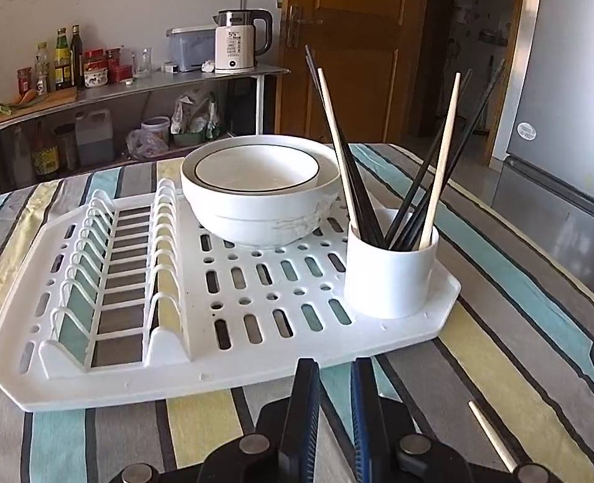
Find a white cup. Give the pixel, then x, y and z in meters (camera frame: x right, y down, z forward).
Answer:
(389, 275), at (0.064, 0.024, 0.261)

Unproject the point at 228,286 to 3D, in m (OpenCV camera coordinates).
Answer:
(-0.057, 0.037, 0.316)

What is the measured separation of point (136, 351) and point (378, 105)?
5.940ft

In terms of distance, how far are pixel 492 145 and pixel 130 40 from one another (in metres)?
2.69

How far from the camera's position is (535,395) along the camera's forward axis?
0.23 metres

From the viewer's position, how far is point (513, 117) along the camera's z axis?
2494mm

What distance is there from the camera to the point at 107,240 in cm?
37.2

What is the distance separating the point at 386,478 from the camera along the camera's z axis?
0.07 metres

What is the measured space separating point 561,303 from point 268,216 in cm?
29.7

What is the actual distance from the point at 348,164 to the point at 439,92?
11.139 feet

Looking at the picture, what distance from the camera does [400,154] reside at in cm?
63.5

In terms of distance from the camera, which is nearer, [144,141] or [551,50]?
[551,50]

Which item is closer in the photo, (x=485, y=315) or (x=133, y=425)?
(x=133, y=425)

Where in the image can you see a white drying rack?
(126, 388)

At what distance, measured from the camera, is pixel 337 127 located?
289 millimetres

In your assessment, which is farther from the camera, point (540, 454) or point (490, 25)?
point (490, 25)

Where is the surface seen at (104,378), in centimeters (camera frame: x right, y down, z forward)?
(-13.1, 8.8, 22.1)

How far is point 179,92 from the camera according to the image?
1.53 meters

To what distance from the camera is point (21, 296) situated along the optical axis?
0.929 feet
